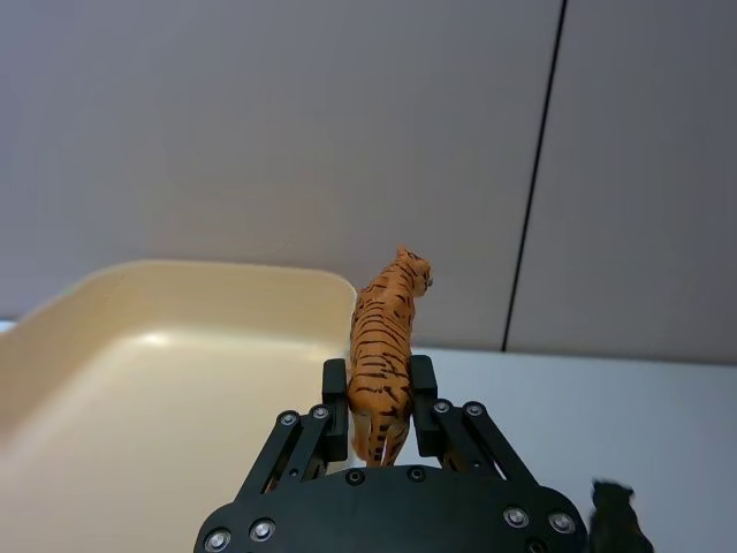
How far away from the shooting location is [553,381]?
0.415 metres

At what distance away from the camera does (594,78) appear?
0.329m

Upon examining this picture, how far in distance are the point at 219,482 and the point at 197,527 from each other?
3.3cm

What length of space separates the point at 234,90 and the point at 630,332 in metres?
0.417

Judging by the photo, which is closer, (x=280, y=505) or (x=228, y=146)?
(x=280, y=505)

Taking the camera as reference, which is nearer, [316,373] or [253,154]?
[253,154]

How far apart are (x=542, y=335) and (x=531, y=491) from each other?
363mm

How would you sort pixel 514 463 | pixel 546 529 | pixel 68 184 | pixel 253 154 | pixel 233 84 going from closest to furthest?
pixel 546 529, pixel 514 463, pixel 233 84, pixel 253 154, pixel 68 184

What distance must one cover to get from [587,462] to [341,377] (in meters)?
0.272

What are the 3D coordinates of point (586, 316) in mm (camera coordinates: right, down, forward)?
(208, 37, 428)

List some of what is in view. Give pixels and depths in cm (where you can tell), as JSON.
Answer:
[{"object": "small dark figurine", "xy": [616, 520]}, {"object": "orange striped tiger toy", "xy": [386, 334], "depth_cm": 16.8}]

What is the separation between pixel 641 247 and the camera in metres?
0.389

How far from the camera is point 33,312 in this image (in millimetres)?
349

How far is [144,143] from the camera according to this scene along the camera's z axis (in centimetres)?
38.5

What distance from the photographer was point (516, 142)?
1.171ft

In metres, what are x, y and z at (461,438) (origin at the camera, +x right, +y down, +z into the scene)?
(0.029, 0.049, 0.138)

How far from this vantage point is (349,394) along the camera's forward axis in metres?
0.157

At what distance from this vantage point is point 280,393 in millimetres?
392
